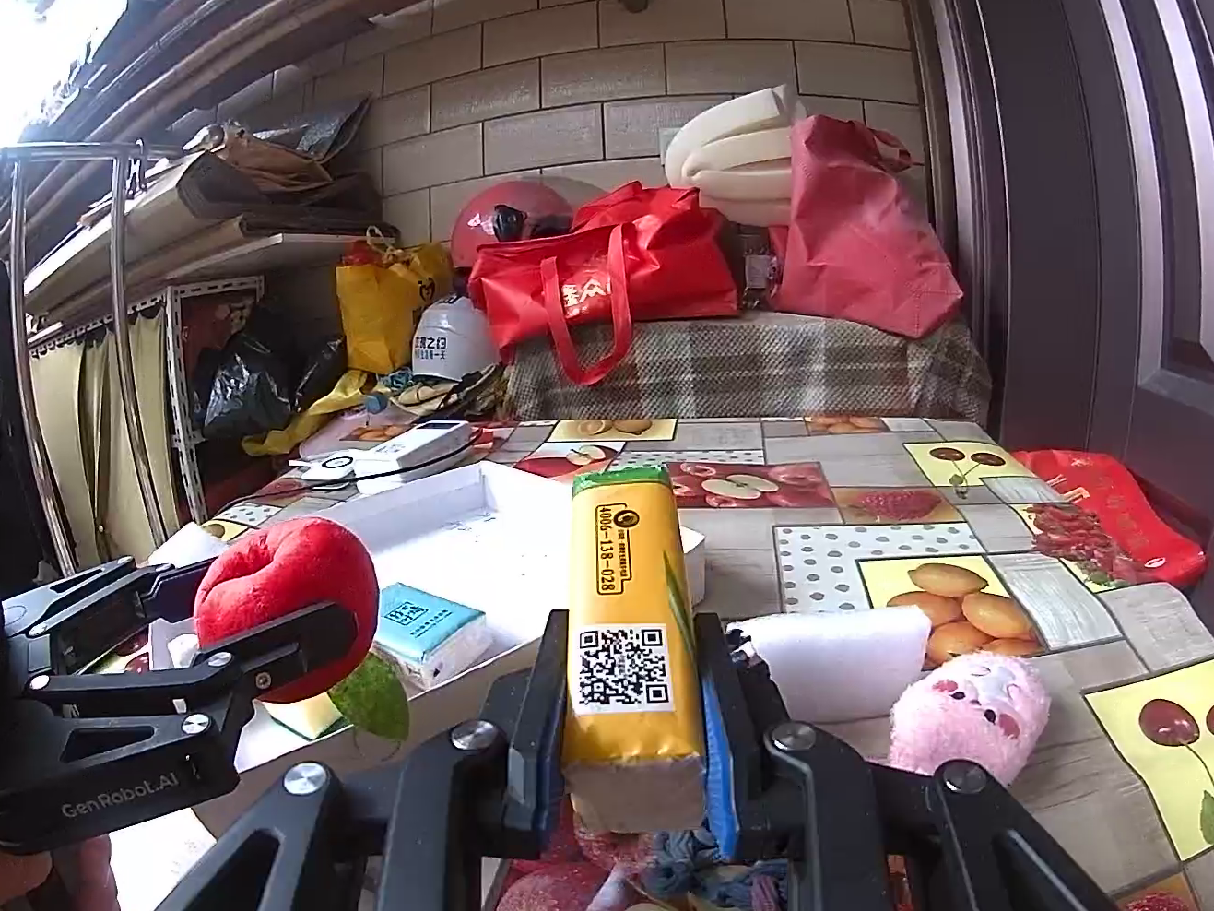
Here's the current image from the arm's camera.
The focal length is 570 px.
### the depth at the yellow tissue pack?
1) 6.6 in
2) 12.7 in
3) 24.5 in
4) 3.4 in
4

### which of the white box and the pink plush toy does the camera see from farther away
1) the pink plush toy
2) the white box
2

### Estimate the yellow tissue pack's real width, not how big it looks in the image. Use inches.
0.9 in.

